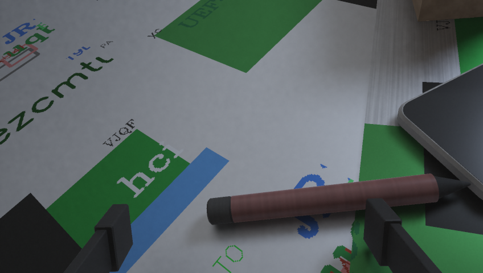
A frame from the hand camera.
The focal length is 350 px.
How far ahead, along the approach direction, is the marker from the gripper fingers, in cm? 1.1 centimetres
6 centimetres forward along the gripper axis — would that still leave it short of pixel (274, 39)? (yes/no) Yes
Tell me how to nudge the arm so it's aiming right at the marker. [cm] 3.7 centimetres right; 0.6 centimetres up
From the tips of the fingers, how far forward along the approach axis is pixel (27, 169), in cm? 7.6 centimetres
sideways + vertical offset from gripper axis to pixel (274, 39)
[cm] 2.1 centimetres right; 7.5 centimetres up
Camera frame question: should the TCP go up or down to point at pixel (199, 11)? Up
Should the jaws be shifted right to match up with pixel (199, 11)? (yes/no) No
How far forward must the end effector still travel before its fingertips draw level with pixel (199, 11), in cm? 18.8 centimetres
